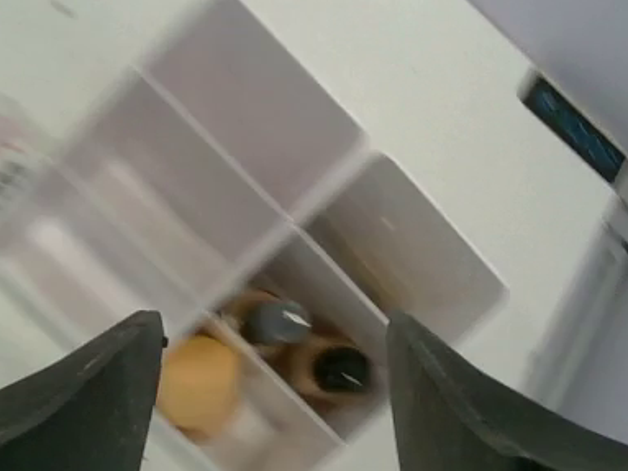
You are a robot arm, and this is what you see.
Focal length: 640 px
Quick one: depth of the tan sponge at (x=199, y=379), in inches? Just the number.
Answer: 11.7
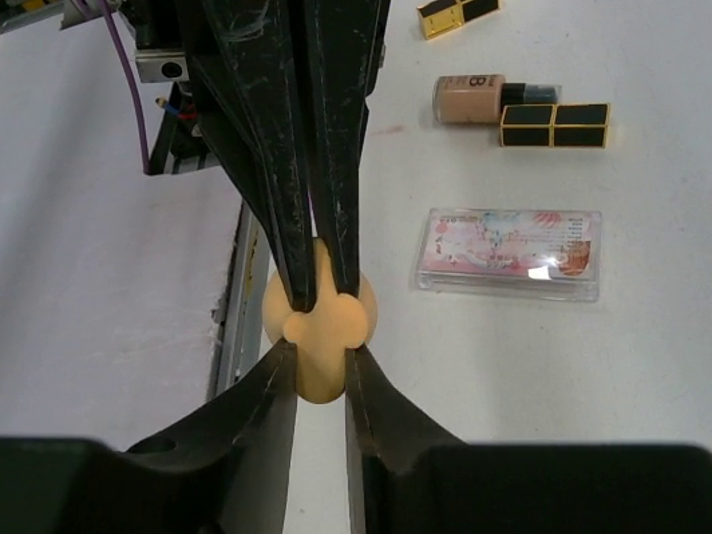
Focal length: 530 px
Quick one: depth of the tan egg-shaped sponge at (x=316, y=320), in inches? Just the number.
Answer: 5.1
